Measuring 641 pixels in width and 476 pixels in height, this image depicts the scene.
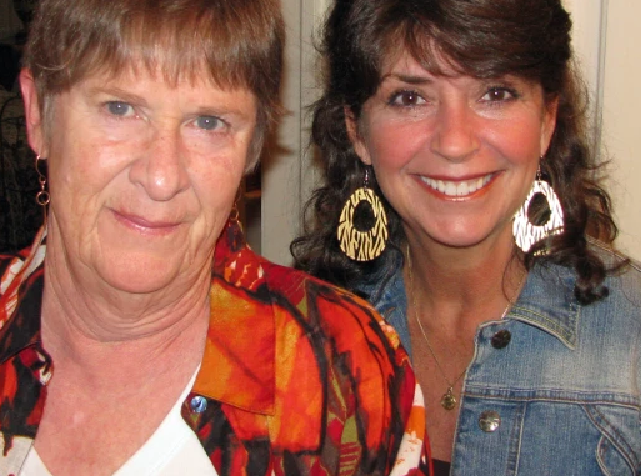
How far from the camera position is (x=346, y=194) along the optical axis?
154cm

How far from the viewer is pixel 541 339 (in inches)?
54.8

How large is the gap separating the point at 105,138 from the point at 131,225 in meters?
0.11

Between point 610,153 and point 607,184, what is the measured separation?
0.06 m

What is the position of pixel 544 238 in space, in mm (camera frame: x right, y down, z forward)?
(362, 0, 1429)

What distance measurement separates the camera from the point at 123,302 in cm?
116

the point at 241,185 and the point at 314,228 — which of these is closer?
the point at 241,185

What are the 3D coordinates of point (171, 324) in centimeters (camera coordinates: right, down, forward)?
(-21, 12, 122)

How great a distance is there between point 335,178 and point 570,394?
0.53m

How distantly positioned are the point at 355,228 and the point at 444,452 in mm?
401

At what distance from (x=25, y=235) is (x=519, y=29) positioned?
11.6 ft

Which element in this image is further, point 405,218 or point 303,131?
point 303,131

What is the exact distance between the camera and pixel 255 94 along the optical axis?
113 centimetres

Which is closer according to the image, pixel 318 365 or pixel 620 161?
pixel 318 365

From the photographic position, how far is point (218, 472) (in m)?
1.14

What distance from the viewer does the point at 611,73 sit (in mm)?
1372

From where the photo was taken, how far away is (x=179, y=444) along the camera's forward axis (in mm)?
1151

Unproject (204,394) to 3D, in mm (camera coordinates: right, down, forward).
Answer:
(-154, 207, 1161)

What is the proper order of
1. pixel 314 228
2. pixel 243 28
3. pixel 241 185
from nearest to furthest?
pixel 243 28 < pixel 241 185 < pixel 314 228

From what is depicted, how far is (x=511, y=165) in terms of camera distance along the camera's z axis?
4.34 ft

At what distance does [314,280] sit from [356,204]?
11.1 inches

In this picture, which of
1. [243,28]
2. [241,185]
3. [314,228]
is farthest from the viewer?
[314,228]

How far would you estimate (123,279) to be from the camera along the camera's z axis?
111 cm
